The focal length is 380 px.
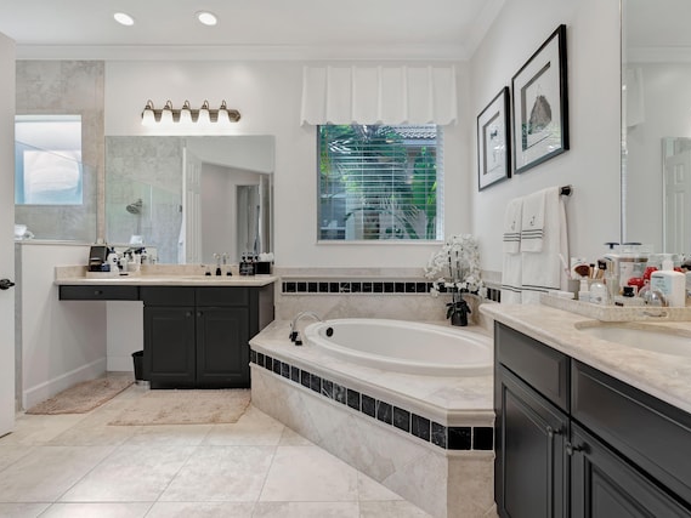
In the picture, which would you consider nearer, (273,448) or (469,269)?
(273,448)

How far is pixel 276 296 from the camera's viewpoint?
3279 mm

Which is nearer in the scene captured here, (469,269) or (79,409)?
(79,409)

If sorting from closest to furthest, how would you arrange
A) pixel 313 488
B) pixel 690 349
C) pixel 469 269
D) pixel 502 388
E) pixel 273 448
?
pixel 690 349, pixel 502 388, pixel 313 488, pixel 273 448, pixel 469 269

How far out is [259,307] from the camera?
285 centimetres

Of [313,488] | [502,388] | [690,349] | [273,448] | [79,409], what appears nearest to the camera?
[690,349]

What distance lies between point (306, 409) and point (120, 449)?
991 mm

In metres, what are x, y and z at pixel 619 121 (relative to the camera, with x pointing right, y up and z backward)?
(1.06, 0.53, -1.46)

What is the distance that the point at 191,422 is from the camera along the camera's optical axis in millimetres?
2304

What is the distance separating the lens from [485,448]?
143cm

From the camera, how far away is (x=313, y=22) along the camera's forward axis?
113 inches

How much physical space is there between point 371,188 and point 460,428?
2307mm

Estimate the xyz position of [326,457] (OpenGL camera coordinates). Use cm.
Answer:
(-10, -101, -192)

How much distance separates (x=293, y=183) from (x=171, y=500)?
2.39 metres

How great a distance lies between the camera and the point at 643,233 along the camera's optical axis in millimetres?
1369

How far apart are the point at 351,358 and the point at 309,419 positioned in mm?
427

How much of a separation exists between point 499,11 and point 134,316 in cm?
367

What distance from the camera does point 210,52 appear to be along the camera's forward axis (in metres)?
3.21

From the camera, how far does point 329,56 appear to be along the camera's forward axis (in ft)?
10.6

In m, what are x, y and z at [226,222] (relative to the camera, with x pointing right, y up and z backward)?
(-1.02, 0.31, -3.28)

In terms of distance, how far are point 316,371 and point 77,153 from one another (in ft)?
9.55

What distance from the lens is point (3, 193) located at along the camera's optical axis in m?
2.12

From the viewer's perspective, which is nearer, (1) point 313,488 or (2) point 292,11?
(1) point 313,488
